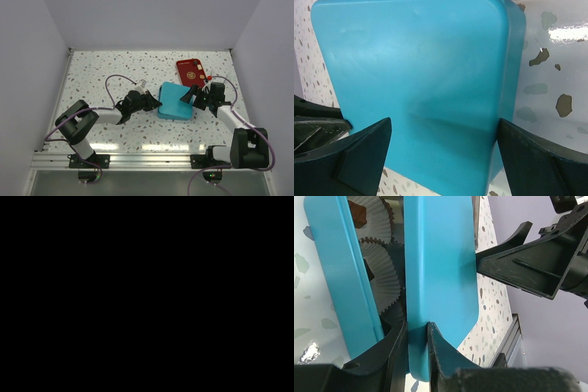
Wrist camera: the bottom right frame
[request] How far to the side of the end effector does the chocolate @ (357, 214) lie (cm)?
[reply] left: 6.2
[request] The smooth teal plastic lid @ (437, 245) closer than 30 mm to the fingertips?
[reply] no
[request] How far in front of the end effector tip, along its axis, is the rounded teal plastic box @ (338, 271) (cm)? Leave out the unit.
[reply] 4.3
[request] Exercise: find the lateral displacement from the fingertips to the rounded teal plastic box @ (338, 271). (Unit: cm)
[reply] left: 6.6
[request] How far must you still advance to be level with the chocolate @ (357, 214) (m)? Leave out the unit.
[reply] 0.113
